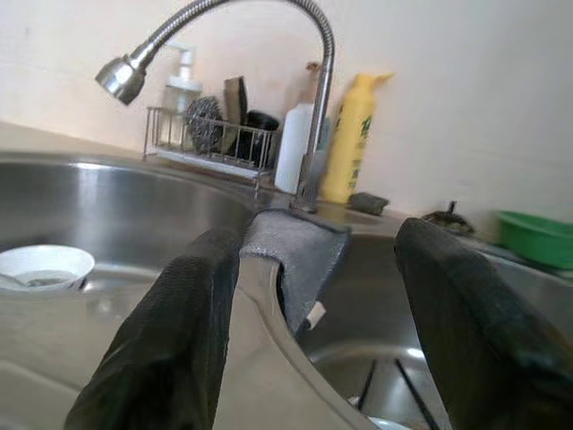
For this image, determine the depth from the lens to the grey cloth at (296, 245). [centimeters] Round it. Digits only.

36

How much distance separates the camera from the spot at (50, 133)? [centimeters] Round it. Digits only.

68

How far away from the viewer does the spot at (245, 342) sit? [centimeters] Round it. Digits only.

19

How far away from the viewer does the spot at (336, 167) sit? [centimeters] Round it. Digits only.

54

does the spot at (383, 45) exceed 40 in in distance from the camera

no

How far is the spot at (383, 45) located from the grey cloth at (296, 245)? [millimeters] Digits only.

353

